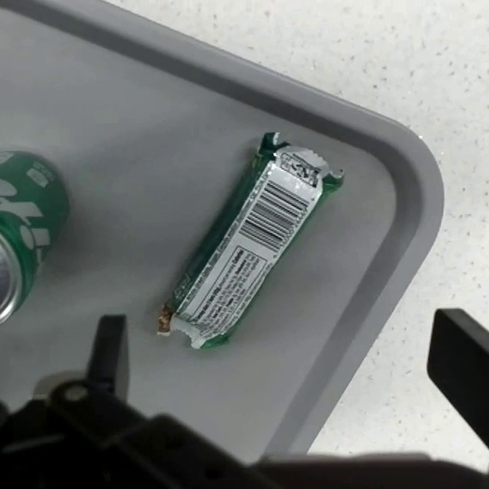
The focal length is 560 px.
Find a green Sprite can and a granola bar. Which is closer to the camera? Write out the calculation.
Green Sprite can: at (3, 208), depth ≈ 22.5 cm
Granola bar: at (249, 246), depth ≈ 30.0 cm
Compare the depths: 22.5 < 30.0
Answer: green Sprite can
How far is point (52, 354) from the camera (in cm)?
35.6
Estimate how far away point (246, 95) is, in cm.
28.6
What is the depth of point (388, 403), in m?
0.379
